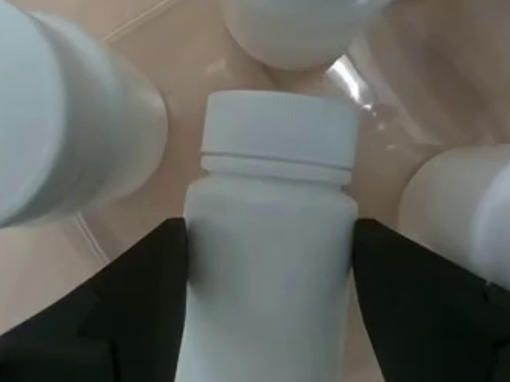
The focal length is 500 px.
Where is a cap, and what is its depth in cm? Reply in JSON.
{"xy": [269, 126], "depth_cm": 10.5}
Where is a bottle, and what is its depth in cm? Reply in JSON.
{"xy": [272, 211], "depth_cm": 10.2}
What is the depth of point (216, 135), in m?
0.108
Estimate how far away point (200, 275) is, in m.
0.105
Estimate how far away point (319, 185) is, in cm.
10.7
